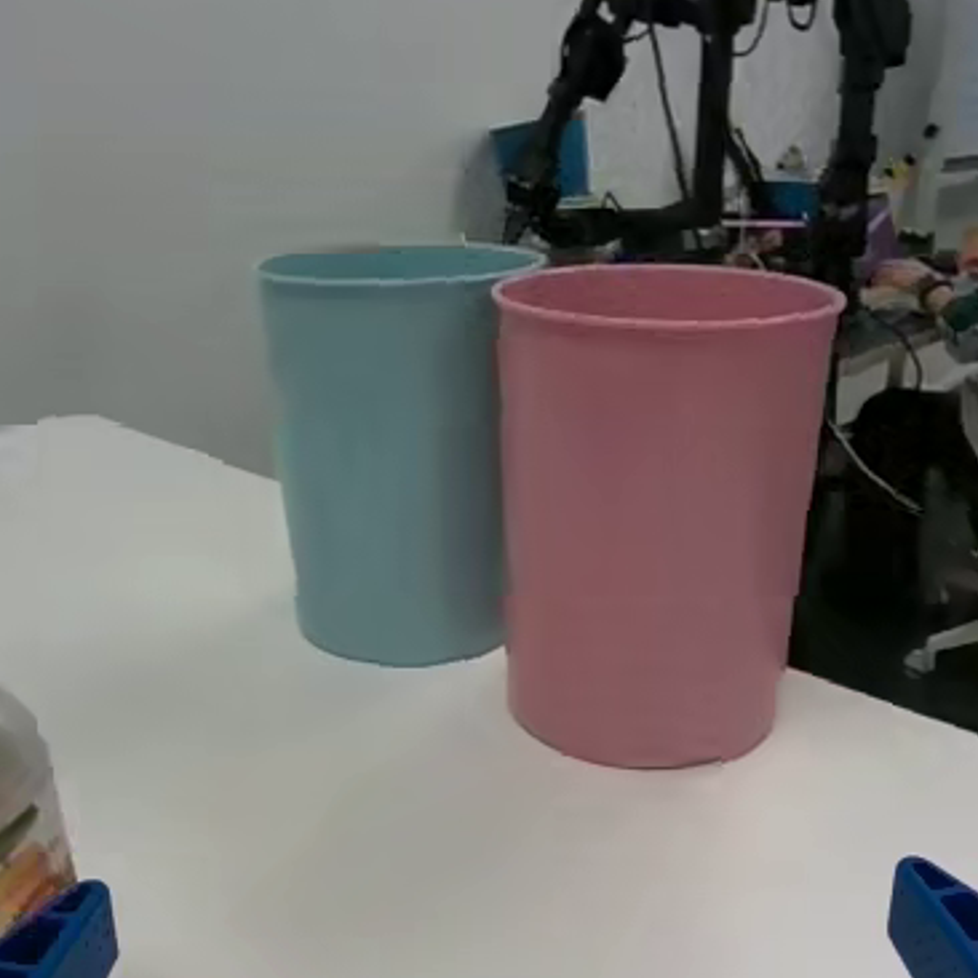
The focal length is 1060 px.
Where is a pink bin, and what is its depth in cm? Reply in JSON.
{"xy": [656, 468], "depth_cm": 44.8}
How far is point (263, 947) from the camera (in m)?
0.412
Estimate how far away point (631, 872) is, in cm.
45.2
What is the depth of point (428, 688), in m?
0.597
